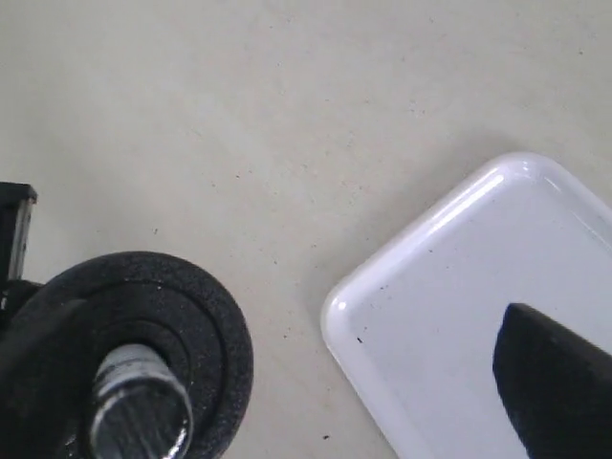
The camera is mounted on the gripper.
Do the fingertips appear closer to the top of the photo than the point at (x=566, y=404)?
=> Yes.
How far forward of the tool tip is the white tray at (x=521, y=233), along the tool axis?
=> 6.9 inches in the pointing direction.
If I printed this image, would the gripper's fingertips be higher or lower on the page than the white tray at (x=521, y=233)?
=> The gripper's fingertips are lower in the image.
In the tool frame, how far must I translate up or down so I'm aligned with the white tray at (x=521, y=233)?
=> Shift 1.9 inches down.
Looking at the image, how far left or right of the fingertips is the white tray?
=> I'd say 5.6 inches to the right.
